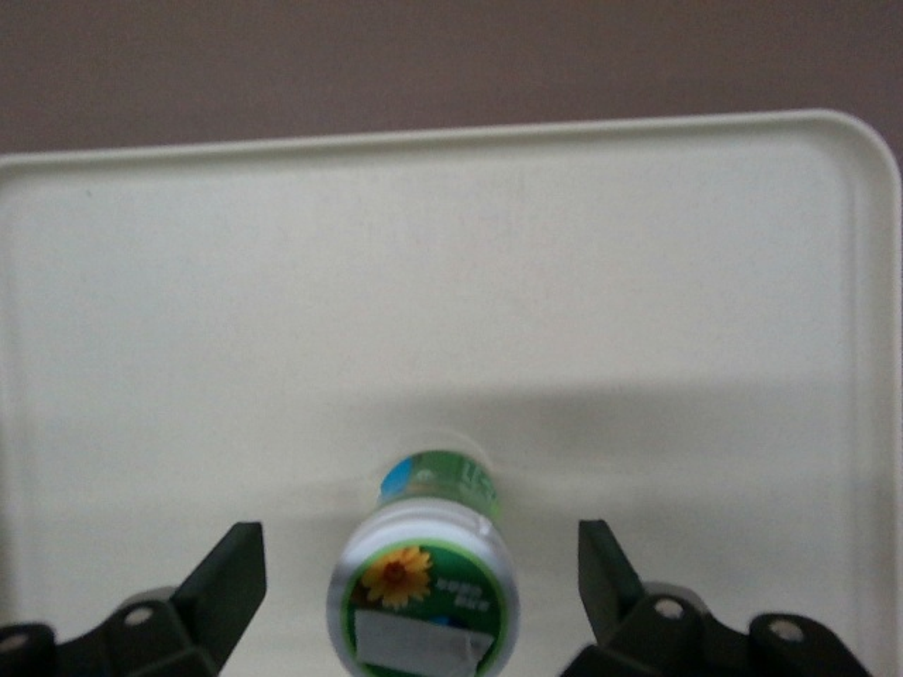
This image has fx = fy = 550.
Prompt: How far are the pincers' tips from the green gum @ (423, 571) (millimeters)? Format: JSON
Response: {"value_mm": 12}

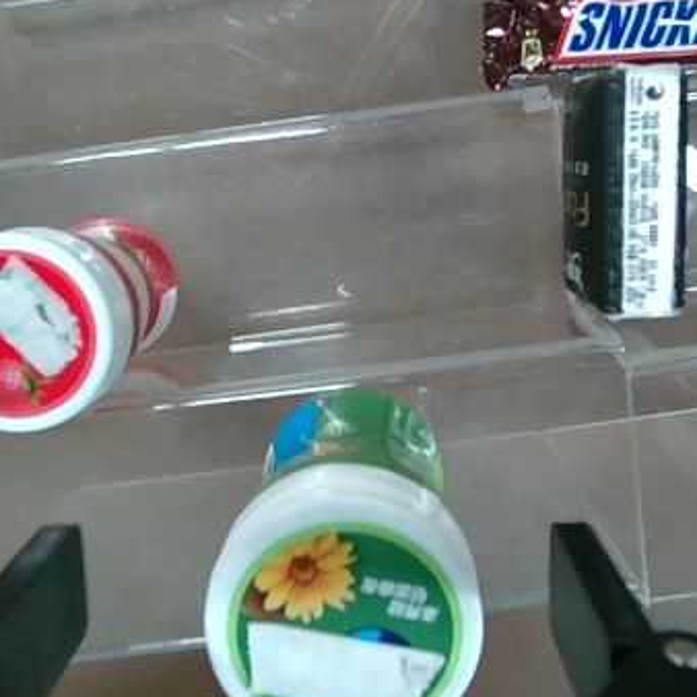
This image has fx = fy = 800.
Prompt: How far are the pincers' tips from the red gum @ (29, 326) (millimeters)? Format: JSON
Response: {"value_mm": 101}

